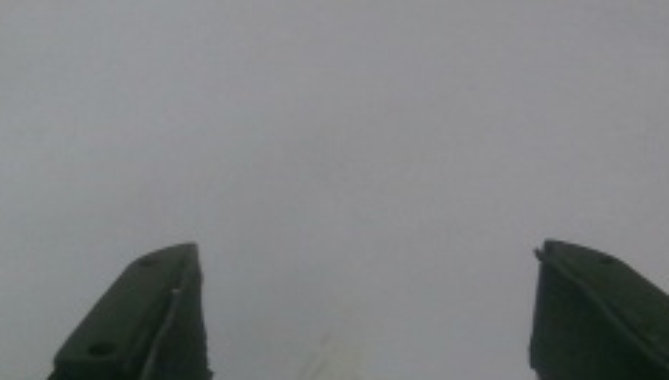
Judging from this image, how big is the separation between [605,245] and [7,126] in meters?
0.205

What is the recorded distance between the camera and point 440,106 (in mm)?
243

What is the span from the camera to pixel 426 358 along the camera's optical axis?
0.561ft

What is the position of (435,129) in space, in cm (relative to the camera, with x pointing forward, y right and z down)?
(23.5, 3.7, -2.2)

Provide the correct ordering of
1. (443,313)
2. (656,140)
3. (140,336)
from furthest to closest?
(656,140) → (443,313) → (140,336)

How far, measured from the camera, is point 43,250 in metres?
0.177

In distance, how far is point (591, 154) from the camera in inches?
9.31

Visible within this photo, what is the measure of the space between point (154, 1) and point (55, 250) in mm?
129

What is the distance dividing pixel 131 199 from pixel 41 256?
33mm

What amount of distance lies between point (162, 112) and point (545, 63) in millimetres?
160

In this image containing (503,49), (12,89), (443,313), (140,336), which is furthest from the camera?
(503,49)

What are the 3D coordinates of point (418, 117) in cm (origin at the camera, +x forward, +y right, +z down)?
(23.7, 3.1, -2.7)

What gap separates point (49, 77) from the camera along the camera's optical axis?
0.737 ft

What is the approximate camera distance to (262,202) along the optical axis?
200mm

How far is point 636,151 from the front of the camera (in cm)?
24.1

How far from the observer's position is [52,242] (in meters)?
0.179

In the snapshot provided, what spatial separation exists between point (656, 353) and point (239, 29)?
0.218 metres

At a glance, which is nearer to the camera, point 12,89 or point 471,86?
point 12,89

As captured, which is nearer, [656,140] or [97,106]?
[97,106]

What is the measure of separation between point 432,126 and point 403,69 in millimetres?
33

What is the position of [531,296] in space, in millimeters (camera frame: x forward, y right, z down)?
(190, 61, 33)

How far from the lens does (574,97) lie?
0.257m

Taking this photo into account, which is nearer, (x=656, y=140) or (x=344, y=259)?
(x=344, y=259)
